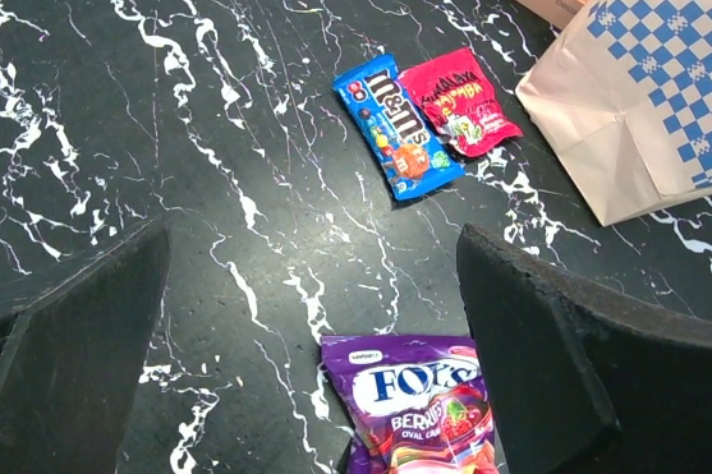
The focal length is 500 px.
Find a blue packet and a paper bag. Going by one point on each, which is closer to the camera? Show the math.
Blue packet: at (409, 153), depth: about 43.4 cm
Paper bag: at (628, 96), depth: about 39.1 cm
Compare the depths: 39.1 < 43.4
Closer: paper bag
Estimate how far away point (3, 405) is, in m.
0.072
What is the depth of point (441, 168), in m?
0.437
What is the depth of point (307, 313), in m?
0.399
